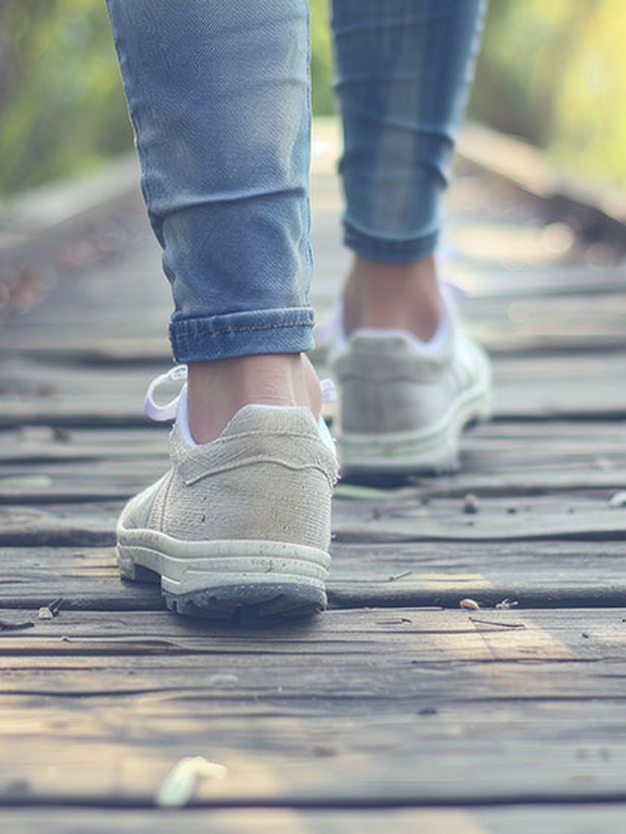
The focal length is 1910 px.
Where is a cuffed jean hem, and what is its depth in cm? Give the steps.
Pixel: (242, 334)
Edge pixels: (170, 340), (312, 328)
Size in the image = sqrt((312 - 170)^2 + (340 - 328)^2) = 143 px
Real size: about 6.8 cm
Depth = focal length * real size / size in the image = 1910 * 6.8 / 143 = 90.8 cm
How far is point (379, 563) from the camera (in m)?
1.038
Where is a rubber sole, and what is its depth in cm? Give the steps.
Pixel: (228, 577)
Edge pixels: (118, 560), (325, 591)
Size in the image = sqrt((325 - 118)^2 + (591 - 560)^2) = 209 px
Real size: about 10.1 cm
Depth = focal length * real size / size in the image = 1910 * 10.1 / 209 = 92.3 cm
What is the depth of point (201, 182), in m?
0.896
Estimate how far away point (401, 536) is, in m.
1.087
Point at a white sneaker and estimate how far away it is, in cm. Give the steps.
Pixel: (237, 517)
Edge pixels: (178, 609), (303, 410)
Size in the image = sqrt((303 - 178)^2 + (609 - 410)^2) = 235 px
Real size: about 11.4 cm
Depth = focal length * real size / size in the image = 1910 * 11.4 / 235 = 92.7 cm
